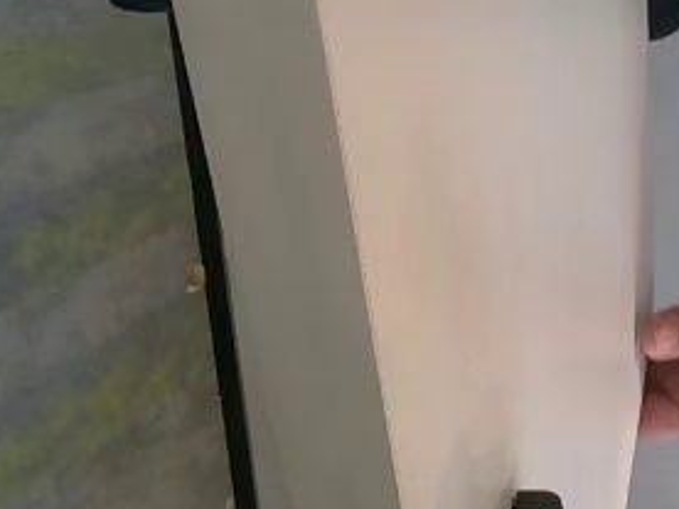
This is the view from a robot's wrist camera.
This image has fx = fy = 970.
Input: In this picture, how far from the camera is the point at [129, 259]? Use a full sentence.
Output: The camera is separated from the point at [129, 259] by 5 feet.
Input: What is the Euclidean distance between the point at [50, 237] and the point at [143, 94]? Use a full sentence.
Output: Measured point to point, the point at [50, 237] and the point at [143, 94] are 1 foot apart.
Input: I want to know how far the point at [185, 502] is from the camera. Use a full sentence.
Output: In camera coordinates, the point at [185, 502] has a depth of 5 feet.
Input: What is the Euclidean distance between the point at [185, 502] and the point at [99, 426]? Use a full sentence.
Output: The point at [99, 426] lies at a distance from the point at [185, 502] of about 1 foot.
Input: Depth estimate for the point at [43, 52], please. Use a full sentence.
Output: The point at [43, 52] is at a depth of 4 feet.
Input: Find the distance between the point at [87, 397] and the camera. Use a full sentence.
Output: Measured from the camera, the point at [87, 397] is 4 feet away.
